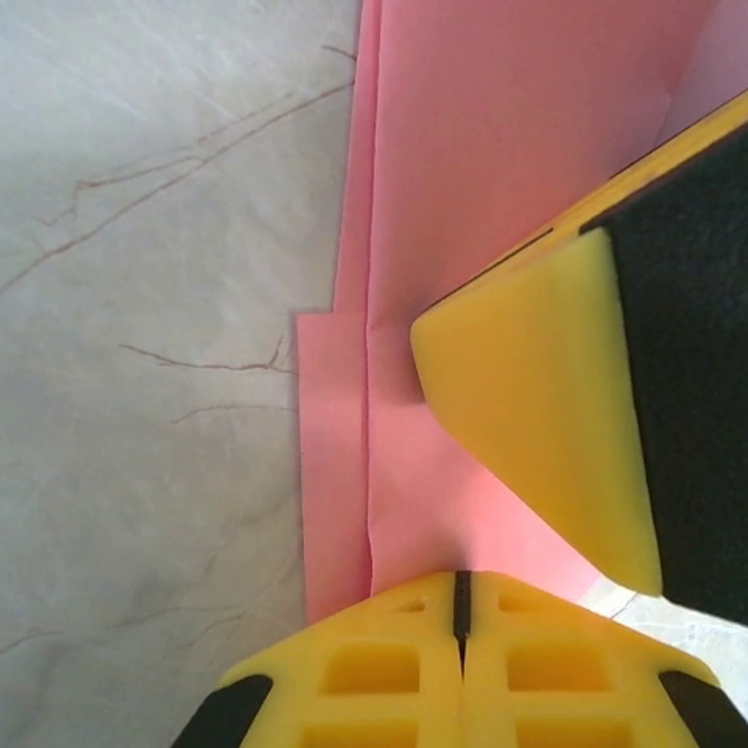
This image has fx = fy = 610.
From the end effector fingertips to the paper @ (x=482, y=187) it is 6.2 cm.
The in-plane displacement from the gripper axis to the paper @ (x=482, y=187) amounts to 0.3 cm right and 5.8 cm up.
